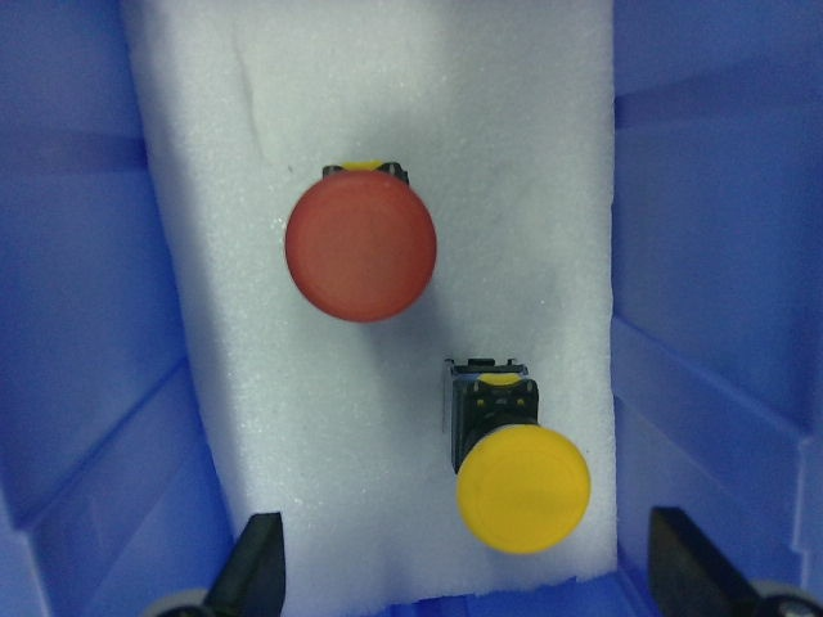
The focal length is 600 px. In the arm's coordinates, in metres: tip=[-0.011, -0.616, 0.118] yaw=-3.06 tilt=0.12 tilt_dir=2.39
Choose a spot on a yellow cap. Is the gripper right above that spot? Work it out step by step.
Yellow cap: pixel (524, 485)
Spot straight below the gripper: (456, 507)
Error right in the picture: about 0.019 m
Error up in the picture: about 0.007 m
Picture right, in the arm's axes = (cos(yaw), sin(yaw)) = (cos(-3.06), sin(-3.06)) = (-0.997, -0.082)
Picture up, in the arm's axes = (-sin(yaw), cos(yaw)) = (0.082, -0.997)
Move = error right * picture right + error up * picture up = 0.019 * (-0.997, -0.082) + 0.007 * (0.082, -0.997) = (-0.018, -0.009) m
Target = tip + move = (-0.011, -0.616) + (-0.018, -0.009) = (-0.029, -0.625) m
Distance to move = sqrt((-0.018)^2 + (-0.009)^2) = 0.02012 m
Lined up (within 0.02 m)? 0.02012 >= 0.02, so no
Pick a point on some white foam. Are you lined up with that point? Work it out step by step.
White foam: pixel (484, 95)
Spot straight below the gripper: (456, 507)
Error right in the picture: about 0.021 m
Error up in the picture: about 0.121 m
Picture right, in the arm's axes = (cos(yaw), sin(yaw)) = (cos(-3.06), sin(-3.06)) = (-0.997, -0.082)
Picture up, in the arm's axes = (-sin(yaw), cos(yaw)) = (0.082, -0.997)
Move = error right * picture right + error up * picture up = 0.021 * (-0.997, -0.082) + 0.121 * (0.082, -0.997) = (-0.011, -0.122) m
Target = tip + move = (-0.011, -0.616) + (-0.011, -0.122) = (-0.022, -0.738) m
Distance to move = sqrt((-0.011)^2 + (-0.122)^2) = 0.122 m
Lined up (within 0.02 m)? 0.122 >= 0.02, so no
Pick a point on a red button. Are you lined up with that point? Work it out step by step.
Red button: pixel (361, 241)
Spot straight below the gripper: (456, 507)
Error right in the picture: about -0.024 m
Error up in the picture: about 0.076 m
Picture right, in the arm's axes = (cos(yaw), sin(yaw)) = (cos(-3.06), sin(-3.06)) = (-0.997, -0.082)
Picture up, in the arm's axes = (-sin(yaw), cos(yaw)) = (0.082, -0.997)
Move = error right * picture right + error up * picture up = -0.024 * (-0.997, -0.082) + 0.076 * (0.082, -0.997) = (0.030, -0.074) m
Target = tip + move = (-0.011, -0.616) + (0.030, -0.074) = (0.019, -0.690) m
Distance to move = sqrt(0.030^2 + (-0.074)^2) = 0.080 m
Lined up (within 0.02 m)? 0.080 >= 0.02, so no
